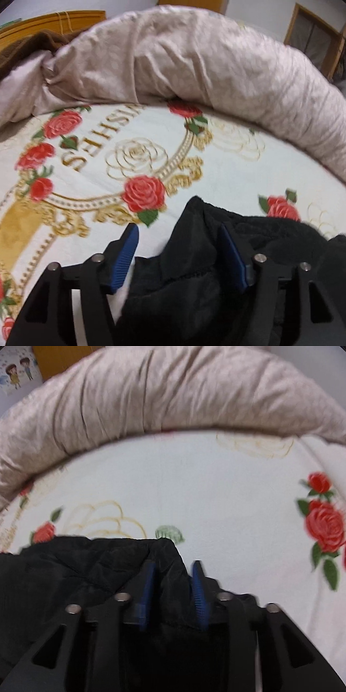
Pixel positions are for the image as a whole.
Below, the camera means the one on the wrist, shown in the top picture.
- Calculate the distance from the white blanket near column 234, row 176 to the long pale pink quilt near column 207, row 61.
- Straight line: 27.4 centimeters.
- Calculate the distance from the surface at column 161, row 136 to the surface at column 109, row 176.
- Straight line: 13.6 centimeters.
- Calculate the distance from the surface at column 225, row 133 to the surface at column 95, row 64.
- Straight line: 36.9 centimeters.
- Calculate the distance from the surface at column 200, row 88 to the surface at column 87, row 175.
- Straight line: 32.4 centimeters.
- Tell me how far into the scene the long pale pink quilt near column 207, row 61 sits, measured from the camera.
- It's roughly 31.7 centimeters from the lens.
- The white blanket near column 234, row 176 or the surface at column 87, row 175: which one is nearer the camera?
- That's the surface at column 87, row 175.
